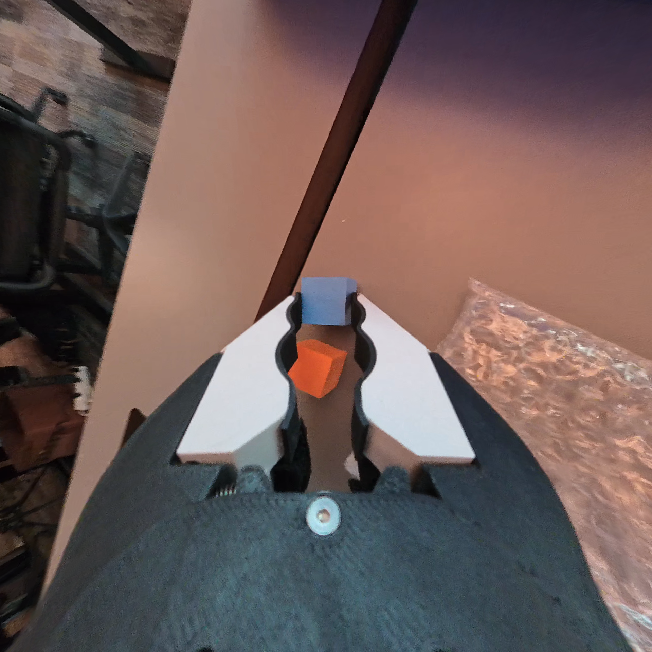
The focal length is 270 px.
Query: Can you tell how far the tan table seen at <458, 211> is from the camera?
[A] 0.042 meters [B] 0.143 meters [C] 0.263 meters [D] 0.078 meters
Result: B
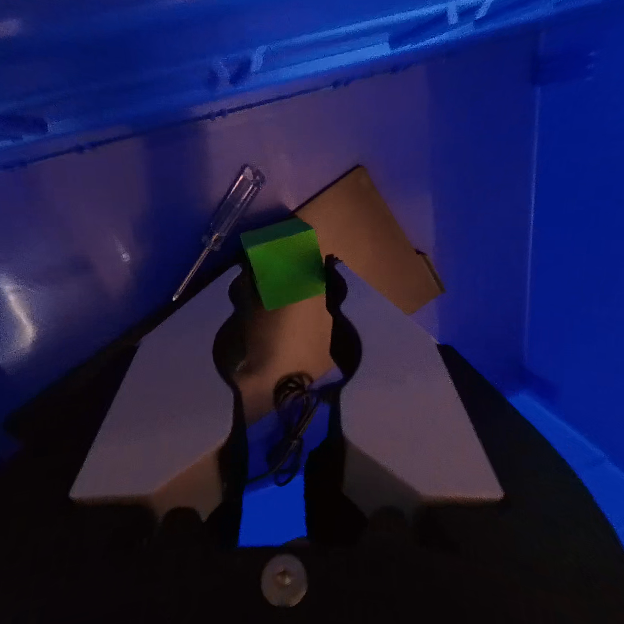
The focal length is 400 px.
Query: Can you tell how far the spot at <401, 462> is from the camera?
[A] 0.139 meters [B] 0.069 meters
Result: B
